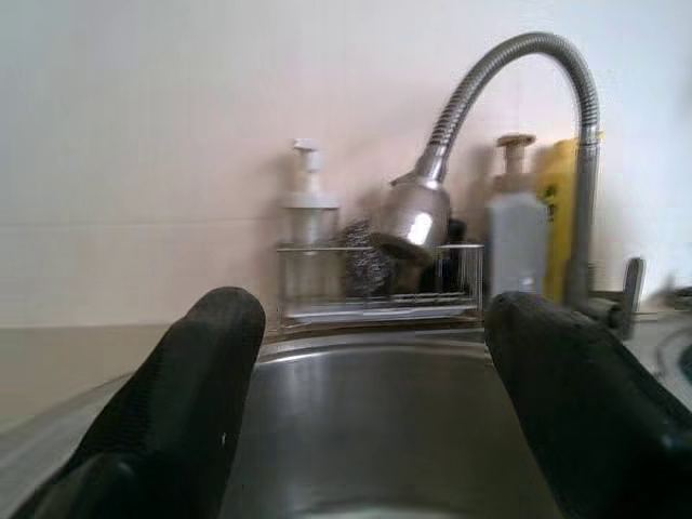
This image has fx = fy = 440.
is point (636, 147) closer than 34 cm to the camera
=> No.
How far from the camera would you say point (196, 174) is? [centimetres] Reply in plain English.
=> Around 45.6 cm.
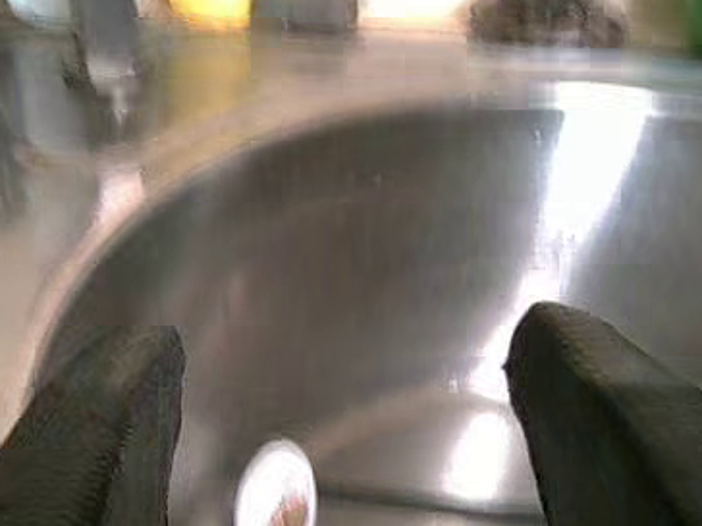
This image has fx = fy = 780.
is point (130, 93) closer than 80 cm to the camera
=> Yes.
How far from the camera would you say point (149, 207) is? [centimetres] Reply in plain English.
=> Around 25.3 cm.
